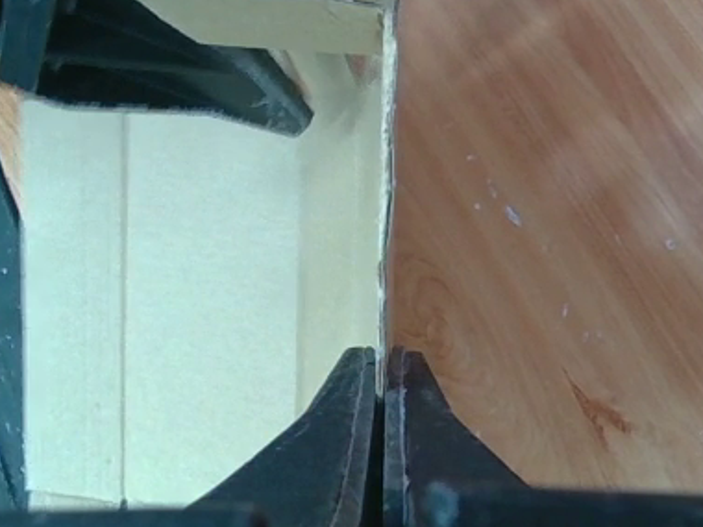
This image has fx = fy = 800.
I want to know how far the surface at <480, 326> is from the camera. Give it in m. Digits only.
0.281
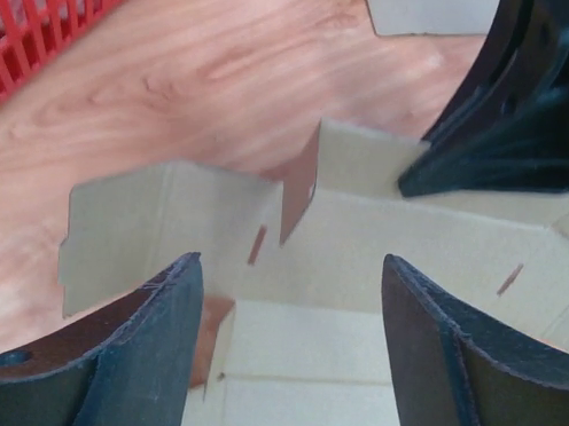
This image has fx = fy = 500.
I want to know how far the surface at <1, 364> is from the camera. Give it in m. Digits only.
0.069
